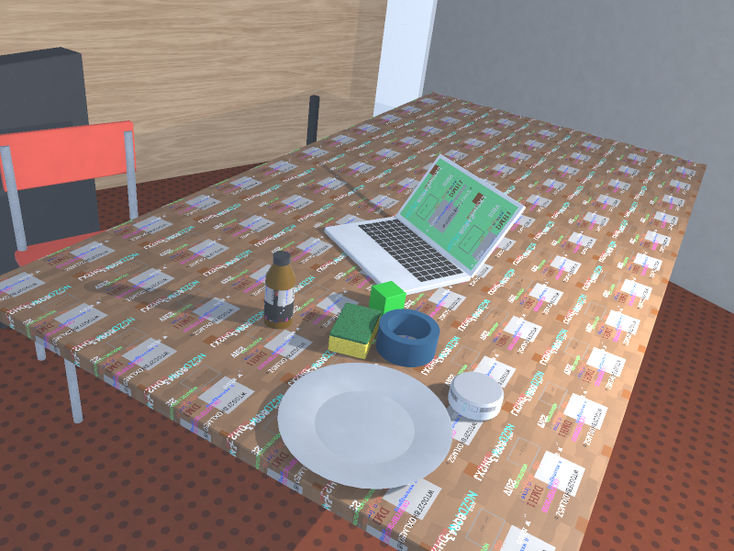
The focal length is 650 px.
Q: how far apart the block @ (386, 297) and the can @ (475, 396)
A: 6.5cm B: 13.4cm C: 56.9cm D: 27.6cm
A: D
Q: For my depth test, please say which of the plate @ (364, 425) and the block @ (386, 297) is the farther object.
A: the plate B: the block
A: B
Q: in the picture how much farther away the surface at (124, 505) is than the can @ (475, 396)
A: 87.4cm B: 140.8cm C: 365.6cm D: 226.9cm
A: A
Q: Is the distance from the camera to the surface at (394, 257) smaller than the distance from the camera to the surface at (354, 439)?
A: No B: Yes
A: A
Q: How far apart are the surface at (336, 393) and the plate @ (364, 425) in real space, point to point?
A: 12.7cm B: 3.0cm C: 4.9cm D: 7.9cm
A: D
Q: Which of these two is further from the camera: the surface at (323, 445), the surface at (548, 132)?
A: the surface at (323, 445) B: the surface at (548, 132)
A: B
Q: distance from camera to the surface at (97, 366)?
A: 182.3cm B: 325.8cm C: 102.0cm D: 582.4cm
A: C
